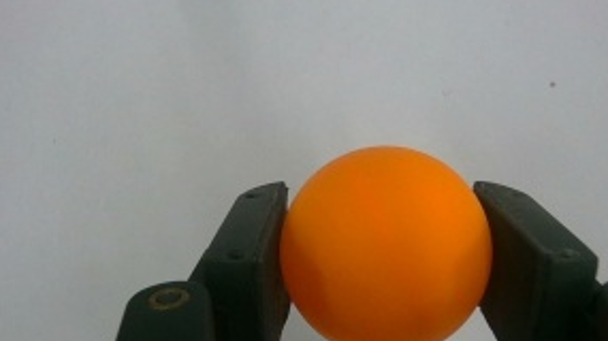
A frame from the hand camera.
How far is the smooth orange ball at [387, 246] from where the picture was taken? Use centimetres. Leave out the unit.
8.6
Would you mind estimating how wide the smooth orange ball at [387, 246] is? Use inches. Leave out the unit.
1.6
